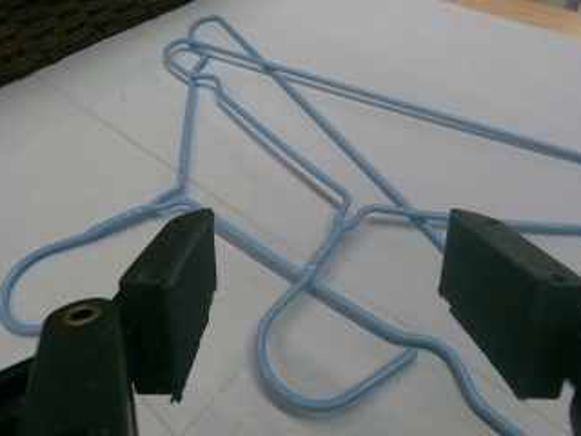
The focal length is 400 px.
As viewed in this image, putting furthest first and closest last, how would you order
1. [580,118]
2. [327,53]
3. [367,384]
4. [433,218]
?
[327,53] → [580,118] → [433,218] → [367,384]

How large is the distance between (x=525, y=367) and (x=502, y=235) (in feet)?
0.089

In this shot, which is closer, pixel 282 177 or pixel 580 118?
pixel 282 177

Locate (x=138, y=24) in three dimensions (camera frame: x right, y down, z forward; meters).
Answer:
(-0.136, -0.173, 0.353)

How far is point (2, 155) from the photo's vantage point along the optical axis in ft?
0.825

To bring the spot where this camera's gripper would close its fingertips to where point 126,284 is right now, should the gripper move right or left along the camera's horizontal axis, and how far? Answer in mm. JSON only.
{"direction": "left", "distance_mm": 38}

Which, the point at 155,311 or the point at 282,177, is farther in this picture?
the point at 282,177

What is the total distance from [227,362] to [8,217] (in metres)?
0.155

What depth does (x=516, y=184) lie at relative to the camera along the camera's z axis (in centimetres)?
21.9

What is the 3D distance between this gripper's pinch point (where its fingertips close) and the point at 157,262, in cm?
5.1

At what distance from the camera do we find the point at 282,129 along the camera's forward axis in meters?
0.256

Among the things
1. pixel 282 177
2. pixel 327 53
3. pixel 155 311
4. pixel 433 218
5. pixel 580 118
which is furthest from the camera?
pixel 327 53

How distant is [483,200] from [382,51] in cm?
16.0

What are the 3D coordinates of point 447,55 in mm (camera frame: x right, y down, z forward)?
(122, -126, 303)

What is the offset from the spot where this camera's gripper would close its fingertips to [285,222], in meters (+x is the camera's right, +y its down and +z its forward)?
(-0.012, -0.004, 0.096)

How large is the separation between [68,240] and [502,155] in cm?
24.8

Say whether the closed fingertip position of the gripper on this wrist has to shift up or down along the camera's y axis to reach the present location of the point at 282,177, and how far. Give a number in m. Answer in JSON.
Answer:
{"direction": "up", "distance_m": 0.030}

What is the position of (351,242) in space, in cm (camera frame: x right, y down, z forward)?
(3.1, 1.2, 19.9)

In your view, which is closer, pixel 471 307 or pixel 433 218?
pixel 471 307

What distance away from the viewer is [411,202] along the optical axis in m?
0.214

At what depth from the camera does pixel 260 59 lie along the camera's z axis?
305 mm

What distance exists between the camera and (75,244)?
204mm

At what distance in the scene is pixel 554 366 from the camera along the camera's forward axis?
0.070 meters

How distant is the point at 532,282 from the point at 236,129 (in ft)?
0.706

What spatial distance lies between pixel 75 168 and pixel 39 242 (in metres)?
0.055

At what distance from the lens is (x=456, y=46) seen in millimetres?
311

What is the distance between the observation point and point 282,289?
18.4cm
